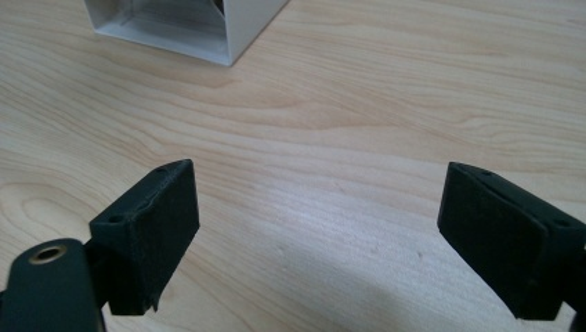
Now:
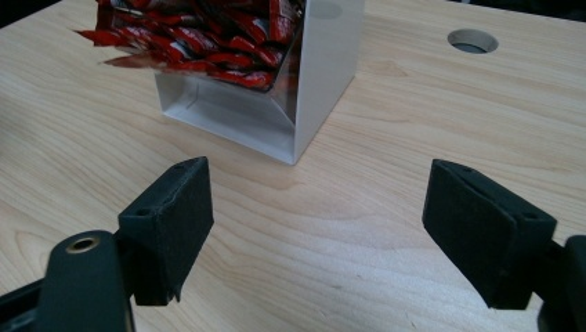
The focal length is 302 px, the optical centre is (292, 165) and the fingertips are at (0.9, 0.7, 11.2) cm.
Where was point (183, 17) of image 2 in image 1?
out of view
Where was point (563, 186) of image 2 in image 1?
[499, 67]
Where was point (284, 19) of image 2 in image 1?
out of view
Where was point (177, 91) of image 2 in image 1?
[112, 10]
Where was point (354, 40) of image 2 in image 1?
out of view
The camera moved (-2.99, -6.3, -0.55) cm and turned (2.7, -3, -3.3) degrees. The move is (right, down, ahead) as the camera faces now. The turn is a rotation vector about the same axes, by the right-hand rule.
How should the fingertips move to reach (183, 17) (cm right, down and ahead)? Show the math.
Same point in image 1: out of view, so can't triangulate
Depth ≈ 16.0 cm
Right of the camera ≈ -5.9 cm
Down from the camera ≈ -8.0 cm
From the fingertips = (right, down, depth) − fingertips = (-5.9, -8.0, 16.0) − (0.9, 0.7, 11.2) = (-6.8, -8.7, 4.8) cm
Would closing now pinch that exact spot? no
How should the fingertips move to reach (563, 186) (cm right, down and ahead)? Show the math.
Same point in image 1: (499, 67)
Lens distortion: small
Without the rotation = (499, 67) rotated by (-2.7, 3, 3.3) degrees = (525, 92)
Shift in y = 92 − 186 = -94 px
Pixels from centre = 92 − 165 = -73 px
Depth = (focal length × move down − pixels from centre × move ahead) / shift = (302 × (-6.3) − (-73) × (-0.55)) / (-94) = (-1902.6 − 40.15) / (-94) = -1942.75 / (-94) = 20.7 cm
Right of the camera ≈ 18.8 cm
Down from the camera ≈ 1.4 cm
From the fingertips = (right, down, depth) − fingertips = (18.8, 1.4, 20.7) − (0.9, 0.7, 11.2) = (17.9, 0.7, 9.5) cm
Would closing now pinch that exact spot? no
